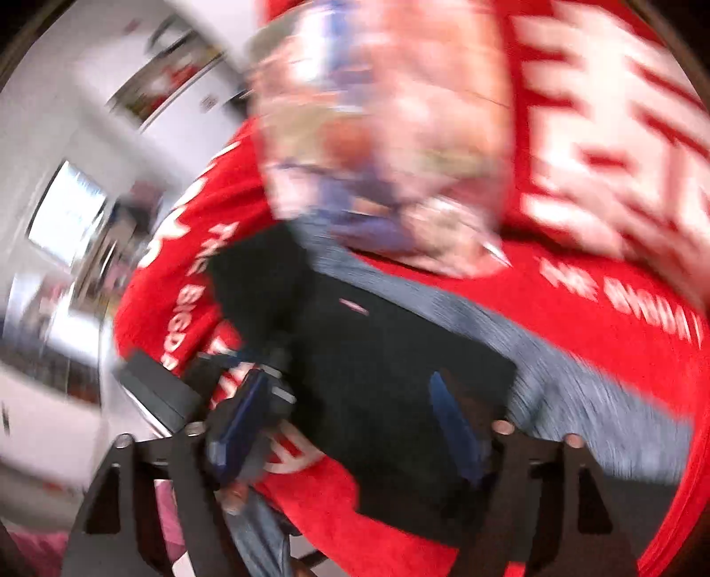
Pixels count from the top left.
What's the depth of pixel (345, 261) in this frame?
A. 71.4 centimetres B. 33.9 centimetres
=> B. 33.9 centimetres
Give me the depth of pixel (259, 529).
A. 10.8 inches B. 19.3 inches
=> A. 10.8 inches
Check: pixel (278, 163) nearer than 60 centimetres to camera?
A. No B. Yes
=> B. Yes
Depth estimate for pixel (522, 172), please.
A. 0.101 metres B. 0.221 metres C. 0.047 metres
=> B. 0.221 metres
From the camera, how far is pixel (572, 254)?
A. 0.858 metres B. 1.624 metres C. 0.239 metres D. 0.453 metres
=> C. 0.239 metres
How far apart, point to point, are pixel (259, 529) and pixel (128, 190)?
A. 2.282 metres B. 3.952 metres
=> B. 3.952 metres
